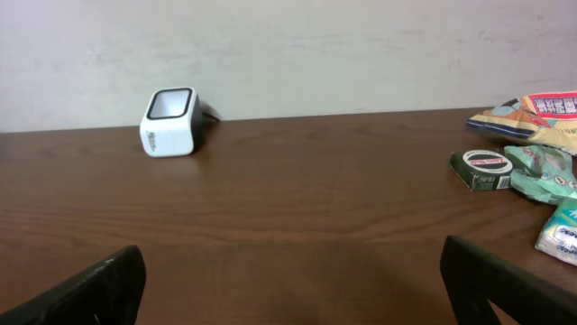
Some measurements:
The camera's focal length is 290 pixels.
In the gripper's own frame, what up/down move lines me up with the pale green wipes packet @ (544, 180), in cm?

down by 8.9

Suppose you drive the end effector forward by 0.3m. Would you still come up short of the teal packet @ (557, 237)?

no

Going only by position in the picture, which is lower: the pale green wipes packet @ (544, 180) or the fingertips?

the fingertips

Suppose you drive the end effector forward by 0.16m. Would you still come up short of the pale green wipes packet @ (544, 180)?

yes

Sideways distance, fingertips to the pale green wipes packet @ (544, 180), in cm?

right by 29.9

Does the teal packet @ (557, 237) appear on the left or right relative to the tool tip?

right

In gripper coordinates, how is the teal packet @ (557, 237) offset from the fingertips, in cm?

right by 25.8, down by 11.0, forward by 15.1

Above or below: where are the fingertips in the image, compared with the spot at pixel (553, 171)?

below

